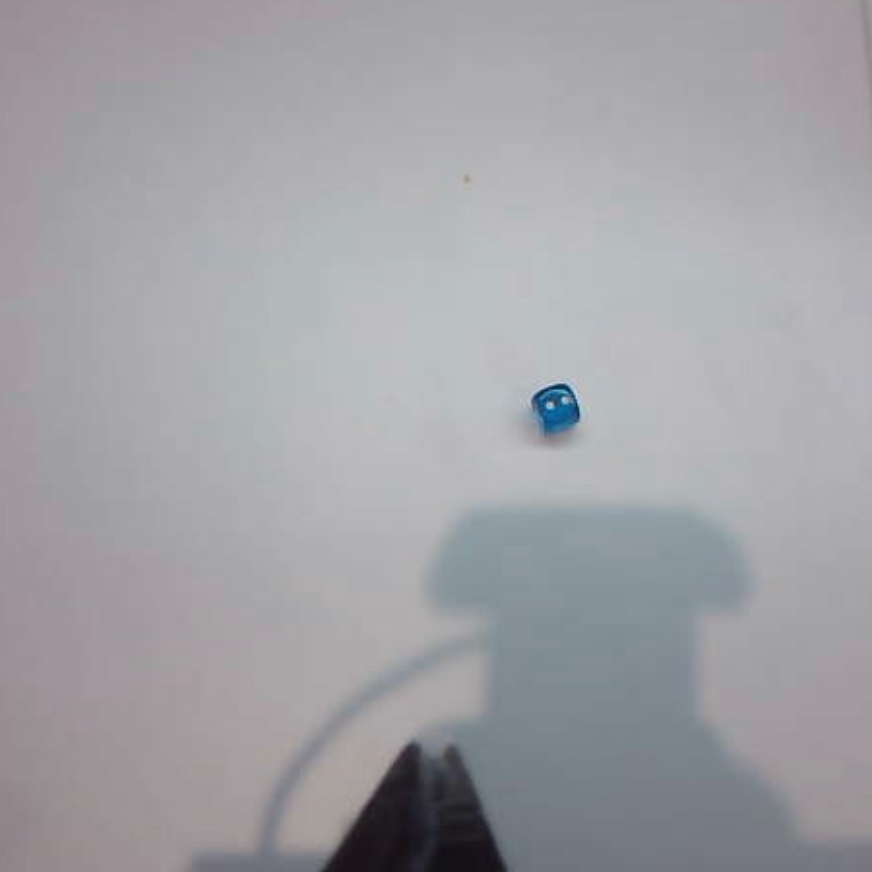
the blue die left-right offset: 1.8 centimetres to the right.
